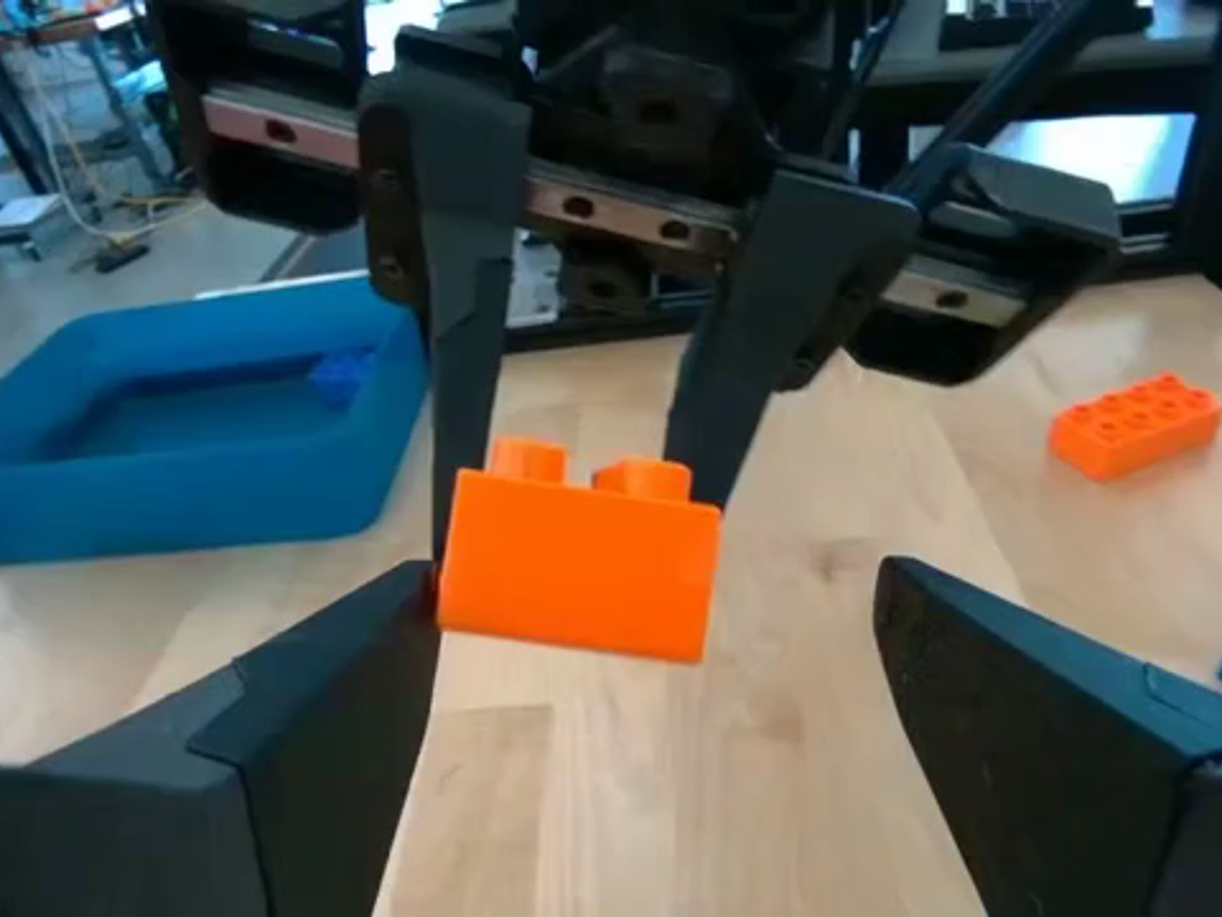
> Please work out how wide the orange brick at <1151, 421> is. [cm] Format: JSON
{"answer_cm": 3.7}
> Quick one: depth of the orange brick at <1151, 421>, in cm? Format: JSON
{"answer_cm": 36.2}
